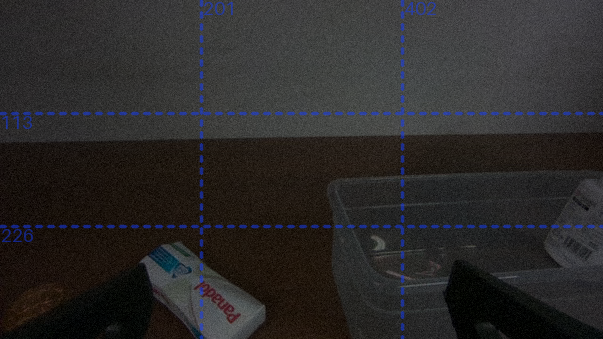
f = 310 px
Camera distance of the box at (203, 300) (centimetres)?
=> Around 24.3 centimetres.
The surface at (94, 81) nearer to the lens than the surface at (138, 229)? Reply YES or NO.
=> NO
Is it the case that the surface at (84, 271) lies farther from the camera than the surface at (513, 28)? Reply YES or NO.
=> NO
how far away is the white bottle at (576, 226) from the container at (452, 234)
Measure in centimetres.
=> It comes to 12.1 centimetres.
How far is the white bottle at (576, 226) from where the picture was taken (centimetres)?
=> 31.7 centimetres.
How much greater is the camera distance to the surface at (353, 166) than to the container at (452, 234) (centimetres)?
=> 19.1 centimetres more distance.
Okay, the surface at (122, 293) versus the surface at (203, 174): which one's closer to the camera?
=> The surface at (122, 293) is the nearer one.
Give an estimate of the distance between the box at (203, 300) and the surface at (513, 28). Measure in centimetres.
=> I'd say 72.1 centimetres.
